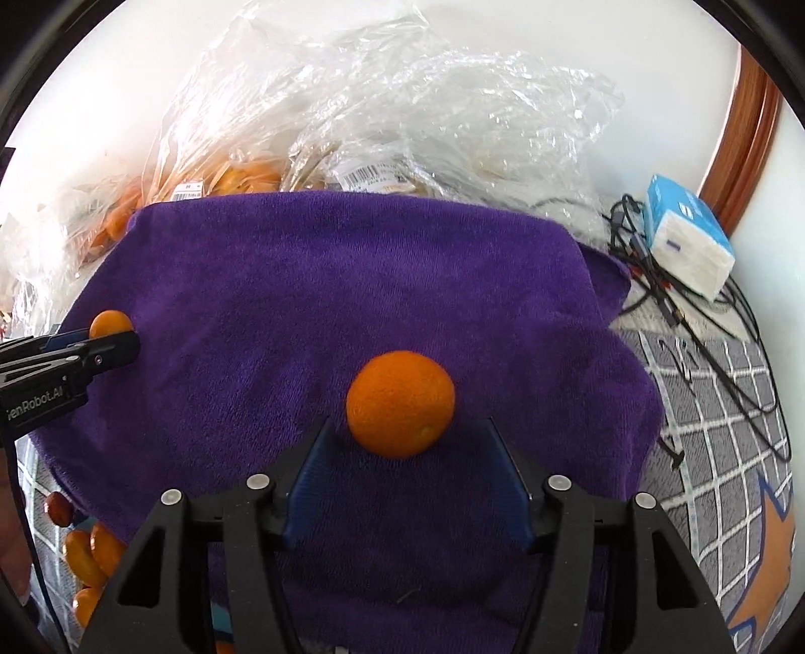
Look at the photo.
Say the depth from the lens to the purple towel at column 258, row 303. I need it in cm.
16 cm
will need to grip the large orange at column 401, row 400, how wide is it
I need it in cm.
4 cm
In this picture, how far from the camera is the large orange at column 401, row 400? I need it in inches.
4 in
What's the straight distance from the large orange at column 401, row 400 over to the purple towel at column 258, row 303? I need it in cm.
11 cm
